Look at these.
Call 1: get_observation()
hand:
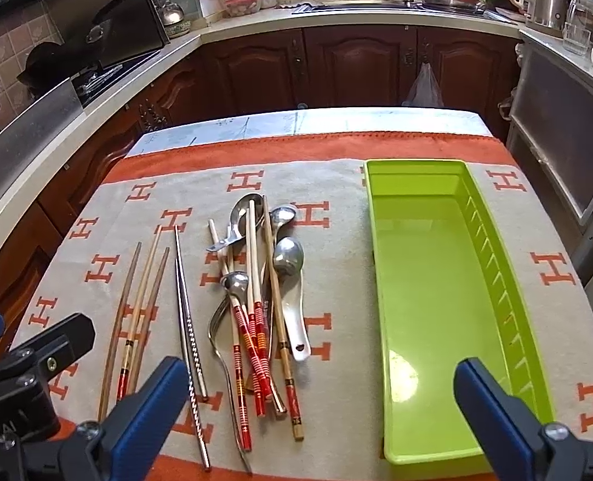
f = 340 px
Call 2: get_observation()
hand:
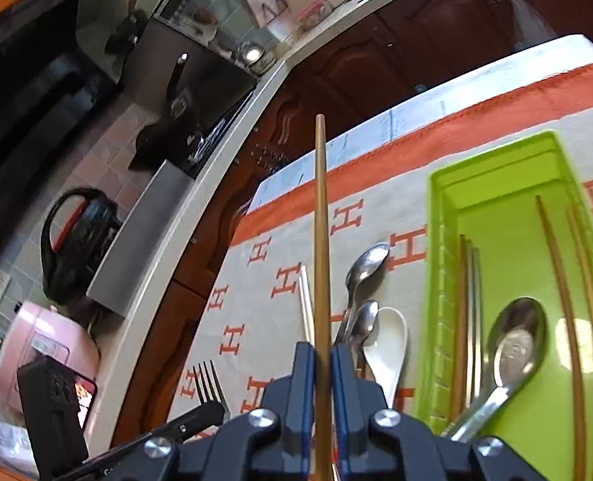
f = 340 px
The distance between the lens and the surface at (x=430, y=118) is 403 mm.
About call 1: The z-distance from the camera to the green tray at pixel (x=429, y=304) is 274 mm.
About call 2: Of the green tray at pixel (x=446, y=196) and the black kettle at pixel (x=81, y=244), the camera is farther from the black kettle.
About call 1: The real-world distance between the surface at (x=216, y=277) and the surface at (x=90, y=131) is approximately 477 mm.
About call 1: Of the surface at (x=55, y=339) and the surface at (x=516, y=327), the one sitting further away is the surface at (x=516, y=327).
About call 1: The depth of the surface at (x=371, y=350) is 257 mm.
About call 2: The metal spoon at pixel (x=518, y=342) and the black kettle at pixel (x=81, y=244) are 800 mm apart.
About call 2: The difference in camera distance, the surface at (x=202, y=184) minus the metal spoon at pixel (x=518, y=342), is 535 mm.
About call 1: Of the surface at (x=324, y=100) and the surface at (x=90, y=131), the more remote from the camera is the surface at (x=324, y=100).
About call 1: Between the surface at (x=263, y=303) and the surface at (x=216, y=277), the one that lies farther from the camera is the surface at (x=216, y=277).
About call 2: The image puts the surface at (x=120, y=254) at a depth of 594 mm.
